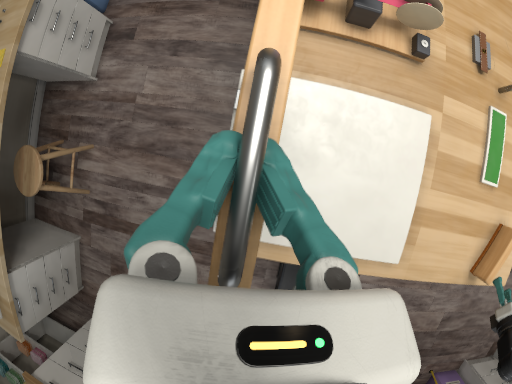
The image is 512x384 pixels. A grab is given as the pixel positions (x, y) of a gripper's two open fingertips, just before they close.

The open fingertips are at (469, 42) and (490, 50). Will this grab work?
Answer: Yes

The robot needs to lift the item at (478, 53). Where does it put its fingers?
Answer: [[468, 46], [491, 56]]

